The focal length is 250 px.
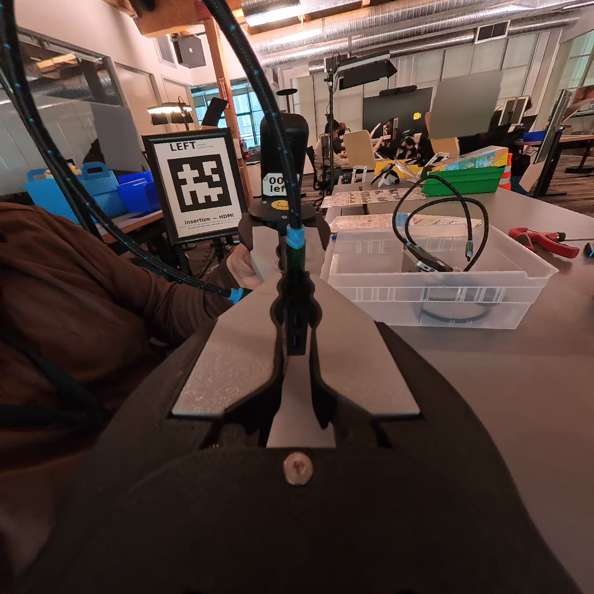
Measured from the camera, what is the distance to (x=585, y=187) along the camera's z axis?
3.59 meters

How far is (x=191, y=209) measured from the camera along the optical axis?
29.22 inches

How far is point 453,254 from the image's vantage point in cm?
50.7

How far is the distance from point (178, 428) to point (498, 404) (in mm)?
343

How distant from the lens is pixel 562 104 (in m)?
1.23

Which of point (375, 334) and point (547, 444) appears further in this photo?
point (547, 444)

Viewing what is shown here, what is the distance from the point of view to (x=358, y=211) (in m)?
1.05

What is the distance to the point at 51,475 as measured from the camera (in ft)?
0.70

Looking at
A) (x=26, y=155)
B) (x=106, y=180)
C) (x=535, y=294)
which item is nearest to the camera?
(x=535, y=294)

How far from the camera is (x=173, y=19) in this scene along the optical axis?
3.92 metres

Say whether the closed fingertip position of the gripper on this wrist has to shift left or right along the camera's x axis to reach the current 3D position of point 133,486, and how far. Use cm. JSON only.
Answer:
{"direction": "left", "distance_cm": 3.2}

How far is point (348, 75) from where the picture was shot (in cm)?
137.8

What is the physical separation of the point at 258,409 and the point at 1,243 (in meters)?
0.40

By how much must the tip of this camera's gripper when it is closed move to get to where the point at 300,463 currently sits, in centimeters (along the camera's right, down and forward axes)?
(0.1, 4.9, -10.1)

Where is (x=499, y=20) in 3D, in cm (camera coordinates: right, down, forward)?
(394.7, -539.6, 486.5)

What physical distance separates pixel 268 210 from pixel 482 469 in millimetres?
257

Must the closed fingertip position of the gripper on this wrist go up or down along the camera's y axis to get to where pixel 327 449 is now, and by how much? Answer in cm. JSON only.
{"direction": "down", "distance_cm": 4.6}

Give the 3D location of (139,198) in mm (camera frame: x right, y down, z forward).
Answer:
(-1014, -636, 1603)

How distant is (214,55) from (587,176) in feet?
21.17

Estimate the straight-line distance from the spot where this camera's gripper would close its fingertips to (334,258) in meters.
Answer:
0.40

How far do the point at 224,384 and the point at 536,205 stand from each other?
46.44 inches

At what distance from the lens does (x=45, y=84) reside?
10.190ft

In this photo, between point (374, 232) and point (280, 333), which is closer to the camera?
point (280, 333)

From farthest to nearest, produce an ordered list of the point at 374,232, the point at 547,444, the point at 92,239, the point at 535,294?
the point at 374,232, the point at 92,239, the point at 535,294, the point at 547,444

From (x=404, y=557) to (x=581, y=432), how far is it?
1.127 ft

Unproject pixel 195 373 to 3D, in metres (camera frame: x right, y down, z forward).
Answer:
(-0.030, 0.023, 0.074)
